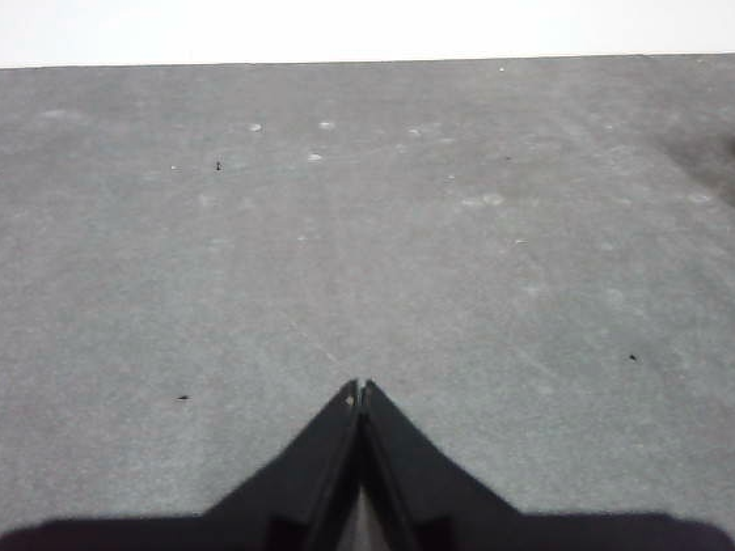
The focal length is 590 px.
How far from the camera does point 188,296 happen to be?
32.6cm

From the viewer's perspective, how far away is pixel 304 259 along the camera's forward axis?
0.358 meters

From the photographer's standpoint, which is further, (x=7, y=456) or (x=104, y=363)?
(x=104, y=363)

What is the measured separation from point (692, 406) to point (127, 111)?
502 millimetres

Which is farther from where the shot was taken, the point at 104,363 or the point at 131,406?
the point at 104,363

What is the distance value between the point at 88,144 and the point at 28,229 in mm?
134

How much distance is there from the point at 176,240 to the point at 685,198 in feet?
1.172

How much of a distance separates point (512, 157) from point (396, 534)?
1.432ft

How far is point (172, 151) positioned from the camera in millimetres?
480

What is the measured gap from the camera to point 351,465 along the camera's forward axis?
0.111 meters

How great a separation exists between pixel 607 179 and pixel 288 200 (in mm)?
242

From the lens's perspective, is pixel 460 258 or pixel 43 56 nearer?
pixel 460 258

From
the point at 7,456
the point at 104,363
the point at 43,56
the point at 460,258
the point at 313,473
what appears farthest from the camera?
the point at 43,56

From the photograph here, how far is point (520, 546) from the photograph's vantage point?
2.12 inches

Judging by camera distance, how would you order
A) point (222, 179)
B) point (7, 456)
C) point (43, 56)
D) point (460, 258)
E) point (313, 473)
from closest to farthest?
1. point (313, 473)
2. point (7, 456)
3. point (460, 258)
4. point (222, 179)
5. point (43, 56)

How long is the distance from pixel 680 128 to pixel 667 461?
1.299ft

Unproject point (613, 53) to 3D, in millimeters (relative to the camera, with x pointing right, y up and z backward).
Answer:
(299, 271, -733)

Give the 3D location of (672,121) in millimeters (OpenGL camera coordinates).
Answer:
(282, 143, -559)

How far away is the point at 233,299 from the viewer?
0.326 m

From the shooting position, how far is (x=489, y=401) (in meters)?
0.271

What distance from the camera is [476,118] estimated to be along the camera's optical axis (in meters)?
0.554

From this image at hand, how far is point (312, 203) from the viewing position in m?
0.415

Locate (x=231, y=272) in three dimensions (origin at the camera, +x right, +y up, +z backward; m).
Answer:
(-0.079, 0.002, -0.346)
